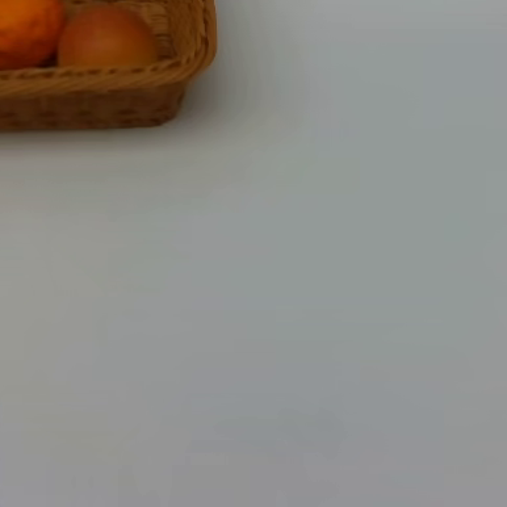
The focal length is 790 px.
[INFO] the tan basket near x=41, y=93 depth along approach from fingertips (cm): 36.1
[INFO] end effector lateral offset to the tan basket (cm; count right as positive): -14.1
